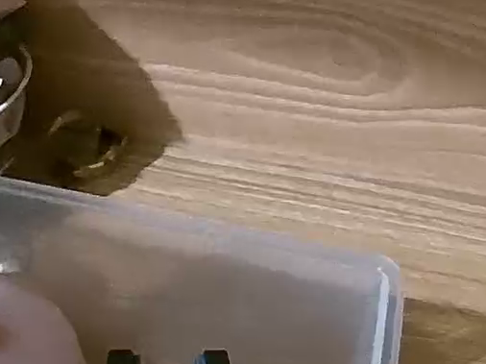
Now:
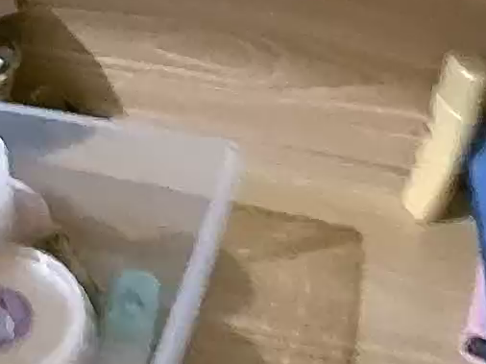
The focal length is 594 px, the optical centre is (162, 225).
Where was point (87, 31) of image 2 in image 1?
[127, 27]
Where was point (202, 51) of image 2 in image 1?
[296, 55]
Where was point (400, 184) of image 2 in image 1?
out of view
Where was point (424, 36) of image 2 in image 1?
out of view
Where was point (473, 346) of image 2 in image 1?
out of view
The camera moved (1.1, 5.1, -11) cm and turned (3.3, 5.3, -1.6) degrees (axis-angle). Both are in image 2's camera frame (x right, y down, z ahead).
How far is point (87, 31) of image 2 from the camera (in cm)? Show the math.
Match in image 1: (127, 27)
Lens distortion: too large to triangulate
Depth by eye ~ 36.3 cm
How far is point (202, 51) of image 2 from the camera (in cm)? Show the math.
Match in image 1: (296, 55)
Lens distortion: too large to triangulate
Depth by eye ~ 35.2 cm
